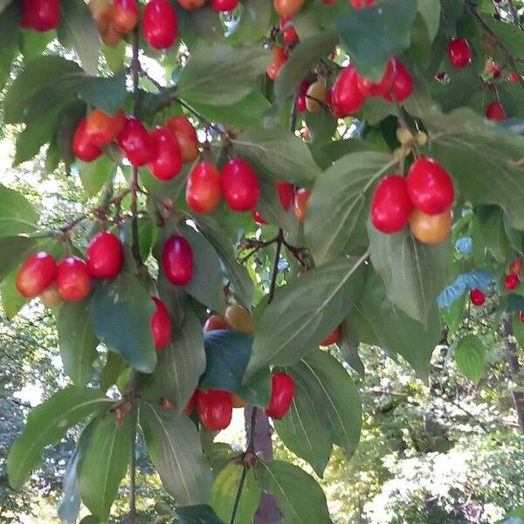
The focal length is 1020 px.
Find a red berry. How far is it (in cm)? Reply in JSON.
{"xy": [430, 187], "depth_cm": 26.4}
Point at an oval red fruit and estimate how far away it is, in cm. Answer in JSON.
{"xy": [391, 205], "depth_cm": 26.9}
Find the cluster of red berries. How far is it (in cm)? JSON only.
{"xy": [138, 141], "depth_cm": 30.9}
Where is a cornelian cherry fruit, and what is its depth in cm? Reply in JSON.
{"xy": [203, 188], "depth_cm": 31.7}
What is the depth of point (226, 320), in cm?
34.8
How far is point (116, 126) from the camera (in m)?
0.31
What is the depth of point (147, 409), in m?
0.33
